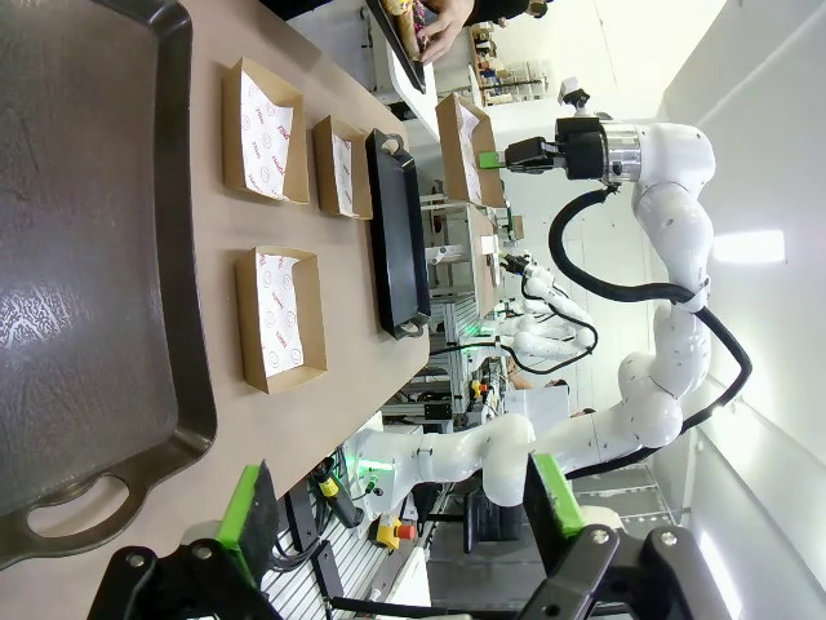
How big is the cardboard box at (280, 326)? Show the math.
Real size ≈ 15.5 cm
Edges: (274, 247), (286, 389)
Size in the image = sqrt((286 - 274)^2 + (389 - 247)^2) = 143 px
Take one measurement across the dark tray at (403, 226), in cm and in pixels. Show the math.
Real size ≈ 41.5 cm
Edges: (387, 135), (407, 335)
Size in the image = sqrt((407 - 387)^2 + (335 - 135)^2) = 201 px
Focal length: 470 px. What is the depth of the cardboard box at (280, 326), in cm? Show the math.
Depth = focal length * real size / size in the image = 470 * 15.5 / 143 = 50.9 cm
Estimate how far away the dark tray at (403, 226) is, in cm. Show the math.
Depth = focal length * real size / size in the image = 470 * 41.5 / 201 = 97.0 cm
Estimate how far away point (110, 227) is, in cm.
28.1
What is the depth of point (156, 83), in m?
0.317
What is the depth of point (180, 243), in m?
0.333
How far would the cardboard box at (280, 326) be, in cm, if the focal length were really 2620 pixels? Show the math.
Depth = focal length * real size / size in the image = 2620 * 15.5 / 143 = 284.0 cm
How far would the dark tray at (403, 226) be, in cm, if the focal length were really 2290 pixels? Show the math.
Depth = focal length * real size / size in the image = 2290 * 41.5 / 201 = 472.8 cm
